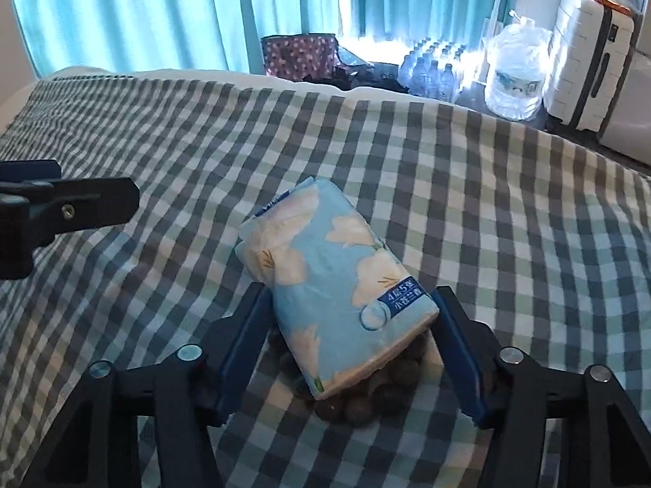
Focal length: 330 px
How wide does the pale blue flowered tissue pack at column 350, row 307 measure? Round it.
5 centimeters
